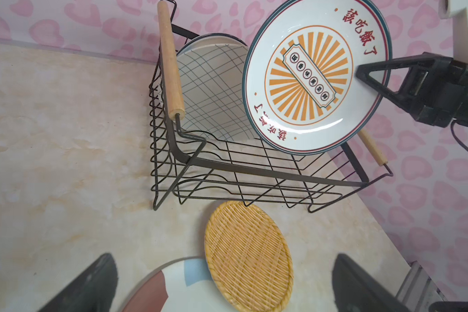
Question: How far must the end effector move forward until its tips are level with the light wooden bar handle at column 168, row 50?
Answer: approximately 25.2 cm

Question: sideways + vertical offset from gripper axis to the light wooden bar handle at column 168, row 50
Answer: 6.5 cm to the left, 4.8 cm up

